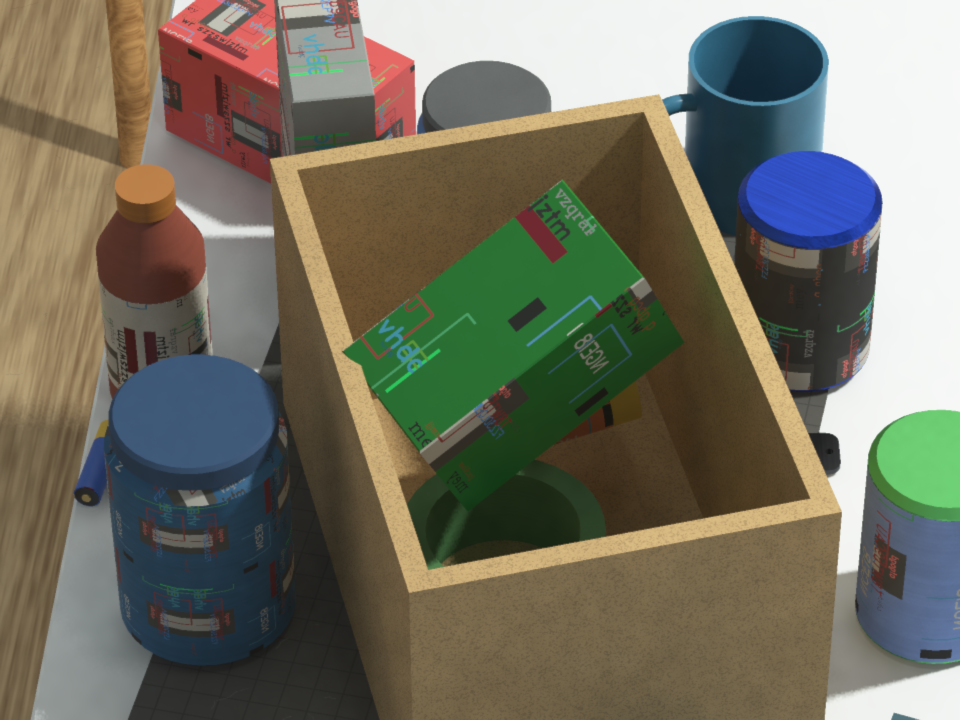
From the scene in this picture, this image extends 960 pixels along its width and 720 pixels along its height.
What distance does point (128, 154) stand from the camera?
122.53 inches

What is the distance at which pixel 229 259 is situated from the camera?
2.148 metres

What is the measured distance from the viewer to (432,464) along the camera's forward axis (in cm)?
182.7

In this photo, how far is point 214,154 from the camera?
2.205m

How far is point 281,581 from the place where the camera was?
1917 millimetres

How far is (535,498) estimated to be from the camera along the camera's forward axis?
6.435 ft

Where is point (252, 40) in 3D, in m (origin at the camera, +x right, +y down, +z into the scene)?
(-0.125, -0.175, 2.162)

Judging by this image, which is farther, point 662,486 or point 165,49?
point 165,49

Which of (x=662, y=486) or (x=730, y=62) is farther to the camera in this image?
(x=730, y=62)

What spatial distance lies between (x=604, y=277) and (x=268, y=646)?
27.0 cm

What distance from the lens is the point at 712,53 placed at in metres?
2.147

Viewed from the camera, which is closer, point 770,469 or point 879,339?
point 770,469

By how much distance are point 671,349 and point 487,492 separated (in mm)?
111

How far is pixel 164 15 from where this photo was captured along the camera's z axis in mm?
3262

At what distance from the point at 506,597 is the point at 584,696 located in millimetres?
86

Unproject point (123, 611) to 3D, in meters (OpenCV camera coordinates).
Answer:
(-0.175, 0.124, 1.937)

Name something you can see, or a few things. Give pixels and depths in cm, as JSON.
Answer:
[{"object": "can", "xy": [811, 263], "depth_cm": 199.9}, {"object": "battery", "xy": [93, 472], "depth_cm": 201.2}]

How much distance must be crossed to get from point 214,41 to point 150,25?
110.4cm
